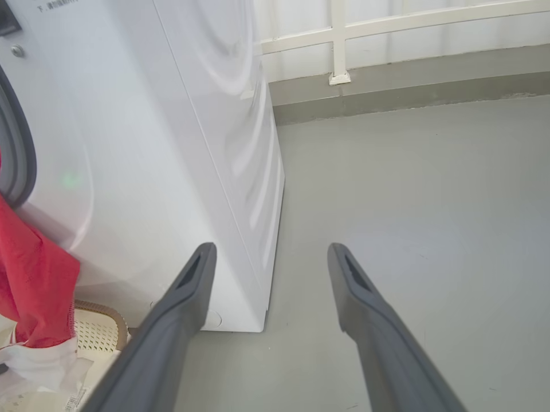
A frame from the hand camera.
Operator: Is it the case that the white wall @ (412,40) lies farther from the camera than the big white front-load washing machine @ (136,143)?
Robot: Yep
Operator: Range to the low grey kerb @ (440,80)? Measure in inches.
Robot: About 31.5 in
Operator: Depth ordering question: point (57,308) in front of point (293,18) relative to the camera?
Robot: Yep
